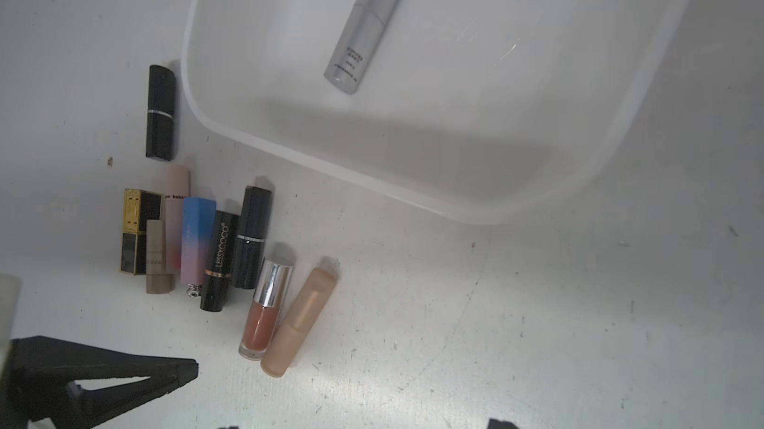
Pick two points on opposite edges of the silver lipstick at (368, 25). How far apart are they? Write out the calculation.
Physical size ≈ 2.5 cm
Edge pixels: (348, 16), (384, 32)
Size in the image = √((384 - 348)² + (32 - 16)²) = 39 px
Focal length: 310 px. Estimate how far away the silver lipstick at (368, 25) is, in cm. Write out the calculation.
Depth = focal length · physical size / size in the image = 310 · 2.5 / 39 = 19.9 cm
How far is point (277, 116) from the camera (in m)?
0.25
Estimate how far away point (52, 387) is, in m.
0.16
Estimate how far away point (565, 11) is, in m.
0.17
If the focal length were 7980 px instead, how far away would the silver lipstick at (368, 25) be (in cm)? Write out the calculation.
Depth = focal length · physical size / size in the image = 7980 · 2.5 / 39 = 511.5 cm
